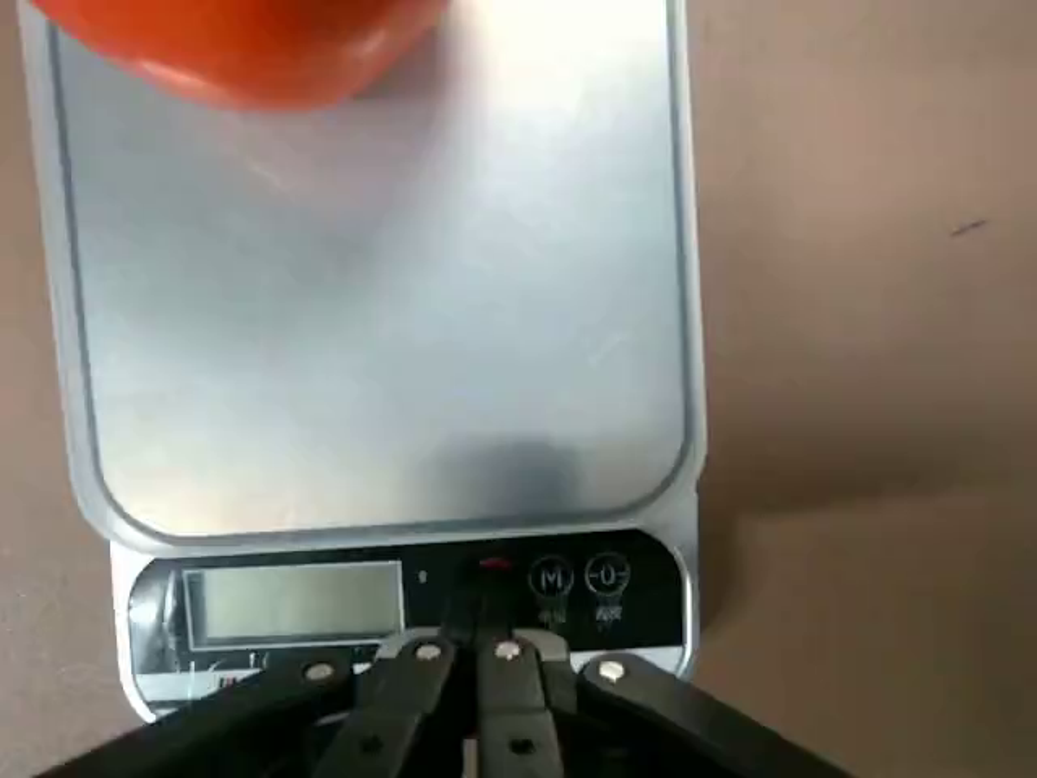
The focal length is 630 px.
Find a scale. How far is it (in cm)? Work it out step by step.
Position in the image: (379, 339)
Endpoints: (60, 363), (699, 332)
Span in the image = √((699 − 60)² + (363 − 332)²) = 640 px
Physical span ≈ 14.6 cm
Distance = focal length × physical span ÷ span in the image = 630 × 14.6 ÷ 640 = 14.4 cm
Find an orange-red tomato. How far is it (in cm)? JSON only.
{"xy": [229, 52], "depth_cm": 9.4}
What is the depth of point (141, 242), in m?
0.14
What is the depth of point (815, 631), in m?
0.19
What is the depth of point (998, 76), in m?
0.18
